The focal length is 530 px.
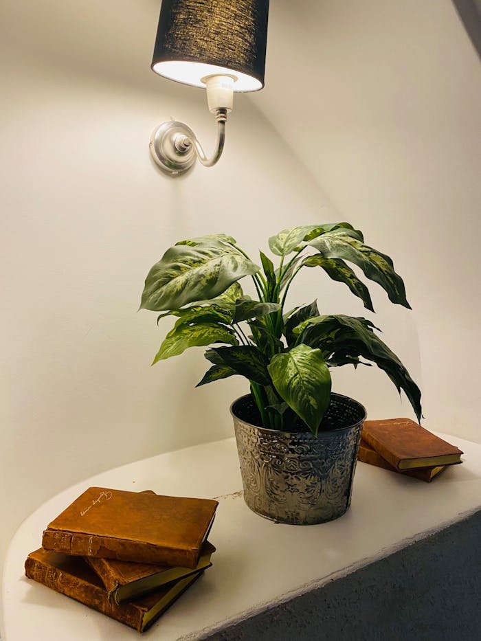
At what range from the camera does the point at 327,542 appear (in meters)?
0.76

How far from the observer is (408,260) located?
1.22 meters

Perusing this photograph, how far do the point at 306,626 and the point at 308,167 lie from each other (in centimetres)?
93

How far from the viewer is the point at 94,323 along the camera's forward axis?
3.21ft

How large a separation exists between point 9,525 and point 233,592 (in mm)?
441

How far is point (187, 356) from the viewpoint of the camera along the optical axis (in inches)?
43.1

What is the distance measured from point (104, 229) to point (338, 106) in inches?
20.7

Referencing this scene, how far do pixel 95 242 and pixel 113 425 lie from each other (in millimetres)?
350

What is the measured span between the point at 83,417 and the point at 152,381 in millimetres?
151

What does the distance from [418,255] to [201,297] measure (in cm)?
71

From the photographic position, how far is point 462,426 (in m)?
1.23

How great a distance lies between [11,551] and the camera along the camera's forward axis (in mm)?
764

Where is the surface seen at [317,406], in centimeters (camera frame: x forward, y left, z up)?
(63, -9, -10)

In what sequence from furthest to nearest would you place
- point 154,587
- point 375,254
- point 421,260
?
point 421,260 → point 375,254 → point 154,587

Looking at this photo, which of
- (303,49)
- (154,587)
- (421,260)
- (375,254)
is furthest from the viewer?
(421,260)

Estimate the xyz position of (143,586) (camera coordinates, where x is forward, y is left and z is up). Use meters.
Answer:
(0.62, 0.11, -0.31)

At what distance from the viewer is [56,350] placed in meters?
0.94

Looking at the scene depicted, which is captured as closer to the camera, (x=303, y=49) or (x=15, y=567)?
(x=15, y=567)

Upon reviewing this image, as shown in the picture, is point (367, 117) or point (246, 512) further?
point (367, 117)

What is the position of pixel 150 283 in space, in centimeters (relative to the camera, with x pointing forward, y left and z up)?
(69, 12, 5)

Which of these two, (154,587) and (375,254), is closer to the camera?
(154,587)

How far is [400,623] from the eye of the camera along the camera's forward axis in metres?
0.76

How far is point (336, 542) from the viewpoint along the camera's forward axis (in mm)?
759
